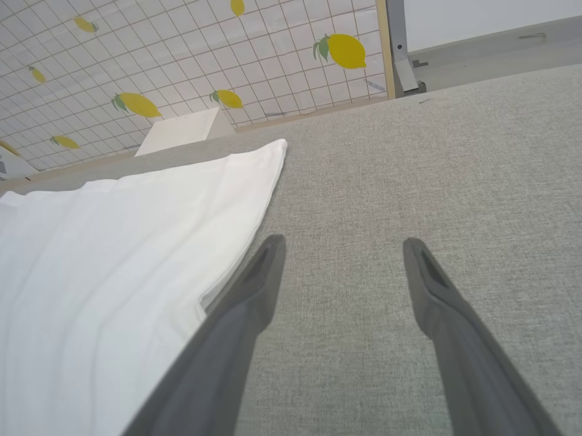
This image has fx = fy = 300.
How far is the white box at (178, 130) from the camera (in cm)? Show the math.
Actual span ~ 23.9 cm
Edge pixels: (145, 138), (228, 119)
Span in the image = sqrt((228 - 145)**2 + (138 - 119)**2) = 85 px
Distance = focal length * actual span / span in the image = 300 * 23.9 / 85 = 84.4 cm
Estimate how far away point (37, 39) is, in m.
0.679
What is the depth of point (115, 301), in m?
0.210
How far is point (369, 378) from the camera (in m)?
0.145
